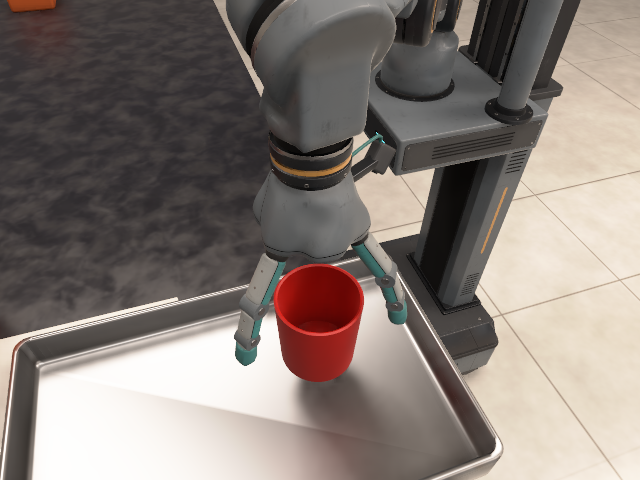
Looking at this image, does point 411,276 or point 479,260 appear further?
point 411,276

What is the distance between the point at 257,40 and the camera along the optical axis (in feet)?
0.84

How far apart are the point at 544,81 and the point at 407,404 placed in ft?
2.50

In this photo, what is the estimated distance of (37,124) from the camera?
0.92 m

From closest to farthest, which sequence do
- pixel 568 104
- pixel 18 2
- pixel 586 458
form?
pixel 18 2 → pixel 586 458 → pixel 568 104

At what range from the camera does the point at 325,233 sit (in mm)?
345

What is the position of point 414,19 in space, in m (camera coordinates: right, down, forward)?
(0.100, -0.234, 0.507)

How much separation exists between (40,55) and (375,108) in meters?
0.81

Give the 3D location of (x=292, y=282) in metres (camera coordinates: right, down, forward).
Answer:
(-0.028, 0.043, 0.484)

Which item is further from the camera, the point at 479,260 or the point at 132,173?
the point at 479,260

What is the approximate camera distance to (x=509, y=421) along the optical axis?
150.1 centimetres

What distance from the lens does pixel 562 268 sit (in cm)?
195.6

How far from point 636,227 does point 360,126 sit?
90.20 inches

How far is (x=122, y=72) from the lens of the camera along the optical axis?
1.07 m

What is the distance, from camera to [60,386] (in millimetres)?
533

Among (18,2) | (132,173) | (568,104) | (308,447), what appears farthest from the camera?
(568,104)

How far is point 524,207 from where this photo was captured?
221.8 centimetres

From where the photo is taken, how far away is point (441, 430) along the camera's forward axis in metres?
0.51

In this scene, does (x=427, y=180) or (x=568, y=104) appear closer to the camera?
(x=427, y=180)

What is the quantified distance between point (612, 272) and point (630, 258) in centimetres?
13.5

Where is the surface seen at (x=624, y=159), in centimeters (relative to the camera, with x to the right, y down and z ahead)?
(159.0, -42.0, 250.0)

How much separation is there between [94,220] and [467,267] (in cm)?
97.9

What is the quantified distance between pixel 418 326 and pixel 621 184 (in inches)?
89.54
